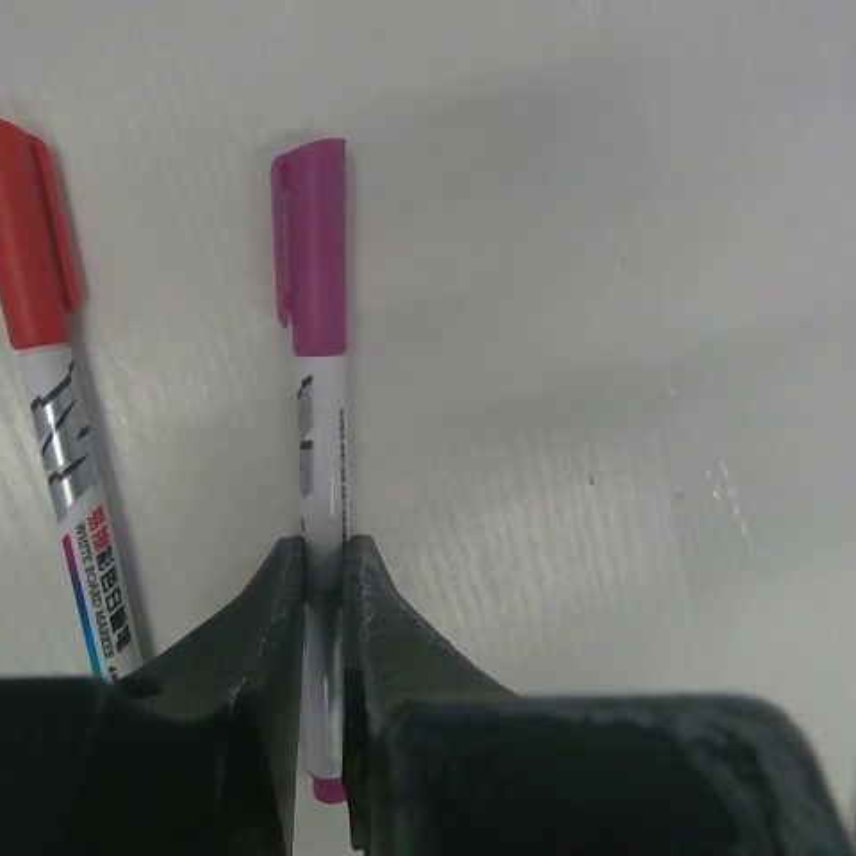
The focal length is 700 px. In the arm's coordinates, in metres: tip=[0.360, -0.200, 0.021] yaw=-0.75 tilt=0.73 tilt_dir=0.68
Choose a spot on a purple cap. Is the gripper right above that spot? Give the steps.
Purple cap: pixel (307, 177)
Where the gripper would land: (327, 550)
Offset right in the image ≈ -0.005 m
Offset up in the image ≈ 0.073 m
Image right, in the arm's axes = (cos(yaw), sin(yaw)) = (cos(-0.75), sin(-0.75)) = (0.732, -0.682)
Image up, in the arm's axes = (-sin(yaw), cos(yaw)) = (0.682, 0.732)
Move = offset right · image right + offset up · image up = -0.005 · (0.732, -0.682) + 0.073 · (0.682, 0.732) = (0.046, 0.057) m
Target = tip + move = (0.360, -0.200) + (0.046, 0.057) = (0.406, -0.143) m
Length of the move = √(0.046² + 0.057²) = 0.073 m
Lined up (within 0.02 m)? 0.073 ≥ 0.02, so no
